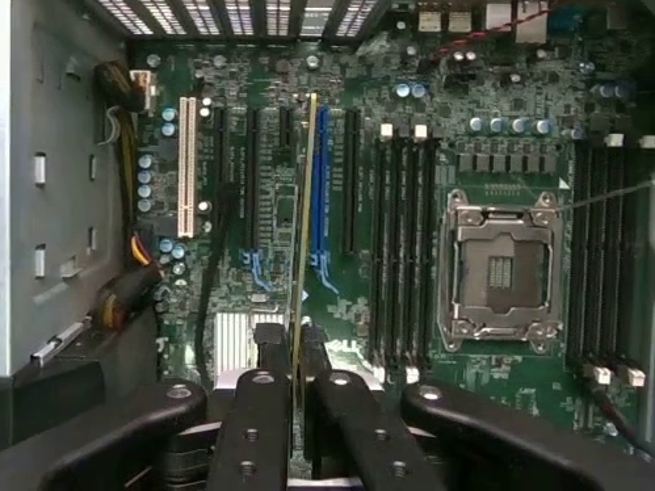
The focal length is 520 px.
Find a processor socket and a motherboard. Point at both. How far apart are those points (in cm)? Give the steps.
Processor socket: pixel (499, 251), depth ≈ 32.4 cm
Motherboard: pixel (473, 244), depth ≈ 32.4 cm
Gap across the image ≈ 1.7 cm
Depth gap = 32.4 − 32.4 = 0.0 cm
Total distance = √(gap across the image² + depth gap²) = √(1.7² + 0.0²) = 1.7 cm
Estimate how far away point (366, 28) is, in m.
0.295
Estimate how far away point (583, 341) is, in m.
0.325
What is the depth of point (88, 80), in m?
0.266
